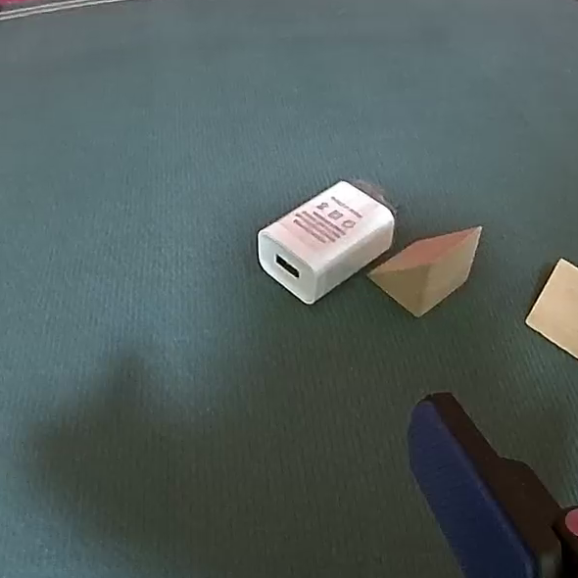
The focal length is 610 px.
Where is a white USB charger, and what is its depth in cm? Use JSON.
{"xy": [326, 241], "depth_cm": 20.6}
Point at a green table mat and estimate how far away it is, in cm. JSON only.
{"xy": [104, 151], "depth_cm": 29.6}
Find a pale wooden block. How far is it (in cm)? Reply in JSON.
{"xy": [575, 309], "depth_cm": 18.5}
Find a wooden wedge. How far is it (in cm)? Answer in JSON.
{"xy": [426, 270], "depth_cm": 19.1}
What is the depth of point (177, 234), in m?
0.246
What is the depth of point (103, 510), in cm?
15.9
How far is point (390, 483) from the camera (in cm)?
15.9
